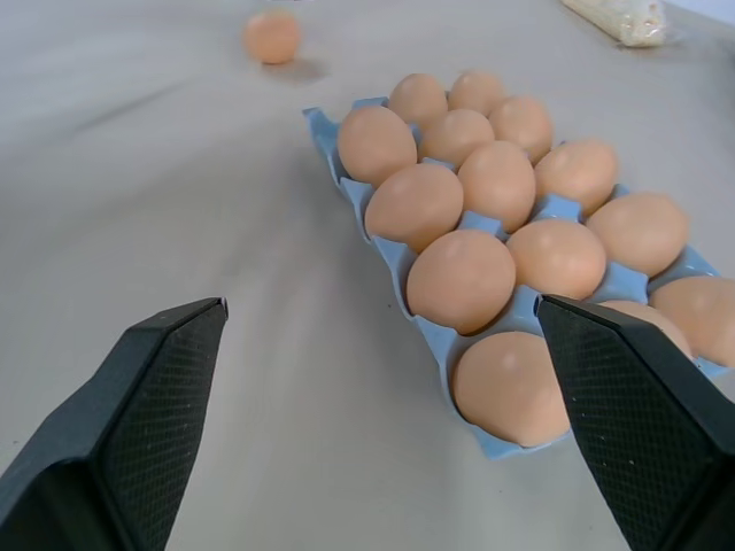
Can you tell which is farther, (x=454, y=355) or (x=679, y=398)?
(x=454, y=355)

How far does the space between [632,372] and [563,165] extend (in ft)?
0.642

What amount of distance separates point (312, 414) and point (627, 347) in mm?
130

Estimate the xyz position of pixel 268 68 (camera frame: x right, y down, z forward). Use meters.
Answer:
(-0.081, -0.178, 0.392)

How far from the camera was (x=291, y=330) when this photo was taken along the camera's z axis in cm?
20.6

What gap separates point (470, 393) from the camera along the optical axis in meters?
0.156

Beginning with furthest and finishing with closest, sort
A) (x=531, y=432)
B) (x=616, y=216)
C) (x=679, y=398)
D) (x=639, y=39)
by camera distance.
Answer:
(x=639, y=39)
(x=616, y=216)
(x=531, y=432)
(x=679, y=398)

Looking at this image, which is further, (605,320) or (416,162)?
(416,162)

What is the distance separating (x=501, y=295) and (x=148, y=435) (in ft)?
0.477

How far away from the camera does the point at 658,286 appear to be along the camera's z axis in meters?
0.205

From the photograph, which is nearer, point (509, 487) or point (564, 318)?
point (564, 318)

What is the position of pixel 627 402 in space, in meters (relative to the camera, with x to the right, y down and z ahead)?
(0.041, 0.020, 0.069)

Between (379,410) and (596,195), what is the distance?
158mm

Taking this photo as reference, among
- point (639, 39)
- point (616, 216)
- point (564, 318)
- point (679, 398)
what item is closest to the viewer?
point (679, 398)

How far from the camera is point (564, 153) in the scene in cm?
24.2

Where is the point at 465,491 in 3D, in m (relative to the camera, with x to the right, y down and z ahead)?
(0.037, 0.077, 0.159)

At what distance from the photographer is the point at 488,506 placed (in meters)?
0.156

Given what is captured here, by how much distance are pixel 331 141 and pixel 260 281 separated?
9.4 centimetres

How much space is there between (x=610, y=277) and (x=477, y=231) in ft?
0.203

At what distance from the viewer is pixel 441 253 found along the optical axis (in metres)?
0.184

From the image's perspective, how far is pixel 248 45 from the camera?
0.385 metres

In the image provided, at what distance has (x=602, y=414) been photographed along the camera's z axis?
77 mm

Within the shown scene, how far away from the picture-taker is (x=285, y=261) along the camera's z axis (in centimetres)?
23.5
